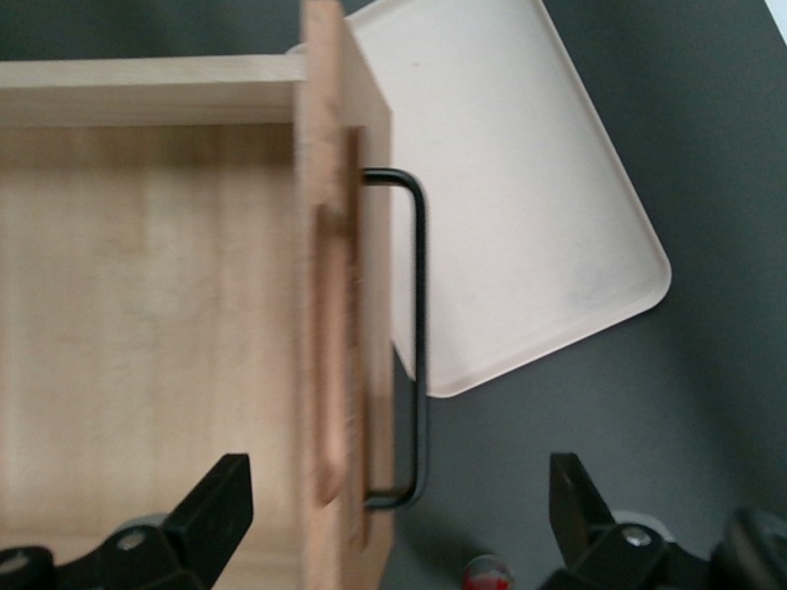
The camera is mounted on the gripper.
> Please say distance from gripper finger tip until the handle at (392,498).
4.5 inches
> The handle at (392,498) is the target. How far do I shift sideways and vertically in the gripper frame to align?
0.3 inches left, 2.6 inches down
